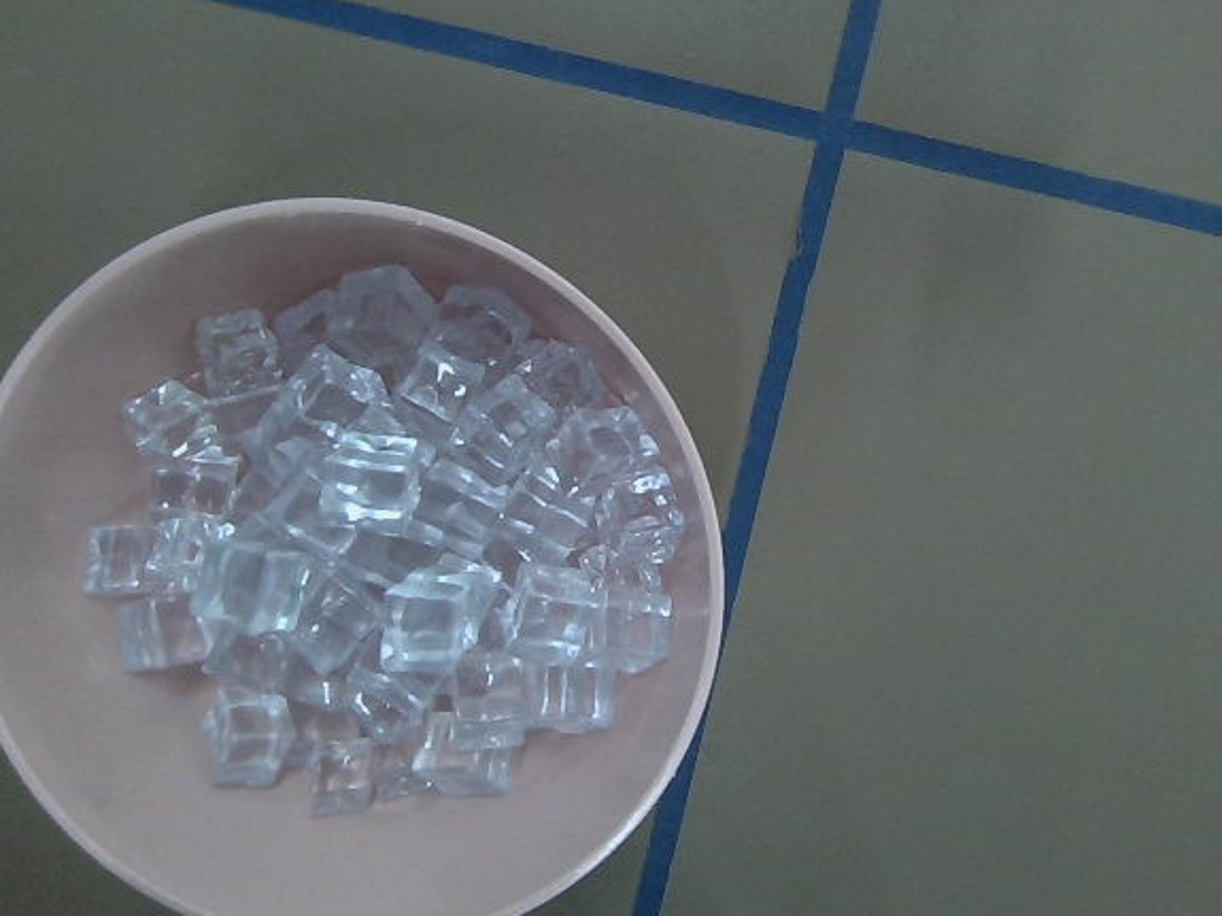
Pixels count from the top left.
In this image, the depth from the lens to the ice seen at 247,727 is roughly 308 mm.
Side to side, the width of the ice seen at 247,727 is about 28 mm.
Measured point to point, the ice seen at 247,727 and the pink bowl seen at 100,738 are 40 mm apart.
